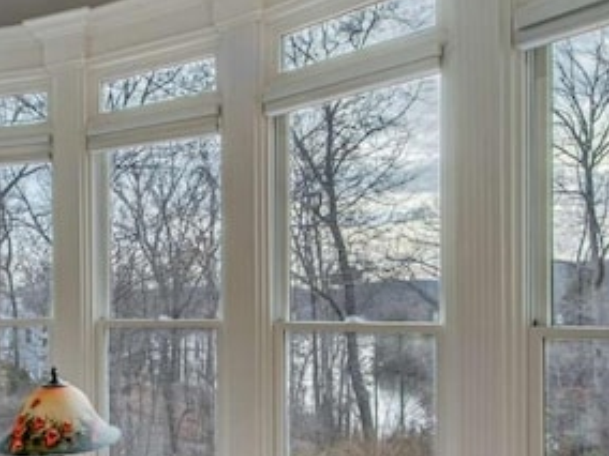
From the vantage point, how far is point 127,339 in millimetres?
2756

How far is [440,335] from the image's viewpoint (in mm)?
2171

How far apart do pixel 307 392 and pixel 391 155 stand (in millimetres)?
929

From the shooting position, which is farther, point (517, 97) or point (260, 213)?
point (260, 213)

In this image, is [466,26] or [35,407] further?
[466,26]

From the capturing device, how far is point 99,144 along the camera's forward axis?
2.80 metres

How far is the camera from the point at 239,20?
261 cm

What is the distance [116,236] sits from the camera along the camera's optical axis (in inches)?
112

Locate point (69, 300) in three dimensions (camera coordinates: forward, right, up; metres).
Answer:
(2.77, -1.09, -0.33)

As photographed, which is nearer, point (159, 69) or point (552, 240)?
point (552, 240)

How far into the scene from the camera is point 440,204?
88.1 inches

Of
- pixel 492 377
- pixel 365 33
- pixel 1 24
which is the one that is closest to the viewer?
pixel 492 377

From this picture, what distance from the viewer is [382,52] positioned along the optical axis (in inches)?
91.5

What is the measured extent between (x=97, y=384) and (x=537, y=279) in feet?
6.00

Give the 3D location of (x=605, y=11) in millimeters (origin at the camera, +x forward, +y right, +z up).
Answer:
(1965, 757, 550)

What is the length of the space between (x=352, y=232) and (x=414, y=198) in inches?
9.8

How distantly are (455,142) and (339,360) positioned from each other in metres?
0.85

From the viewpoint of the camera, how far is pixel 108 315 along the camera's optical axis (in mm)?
2793

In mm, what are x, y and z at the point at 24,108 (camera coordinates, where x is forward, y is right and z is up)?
(2987, -1378, 597)

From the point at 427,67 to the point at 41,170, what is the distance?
181 centimetres

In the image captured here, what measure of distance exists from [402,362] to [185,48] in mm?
1571

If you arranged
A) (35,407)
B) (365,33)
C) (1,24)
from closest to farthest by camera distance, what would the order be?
(35,407), (365,33), (1,24)

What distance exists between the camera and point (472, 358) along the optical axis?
2061 millimetres
